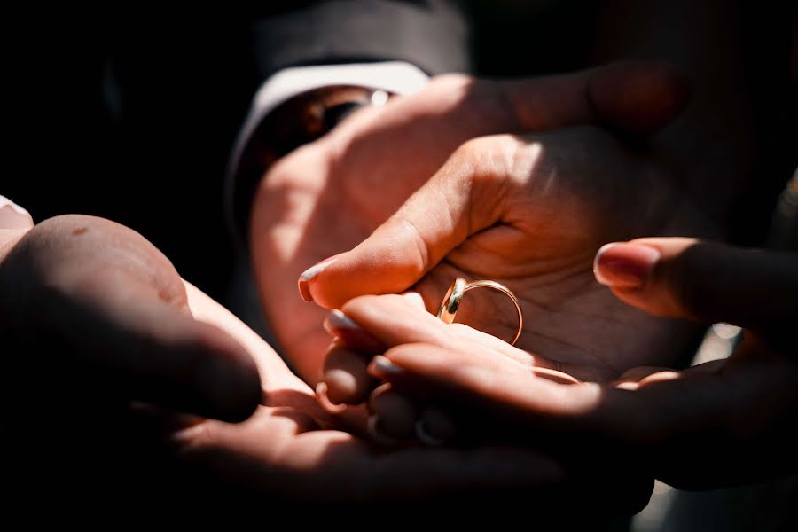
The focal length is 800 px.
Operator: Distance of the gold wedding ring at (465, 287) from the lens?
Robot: Approximately 21.0 cm
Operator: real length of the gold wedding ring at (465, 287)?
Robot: Approximately 2.0 cm
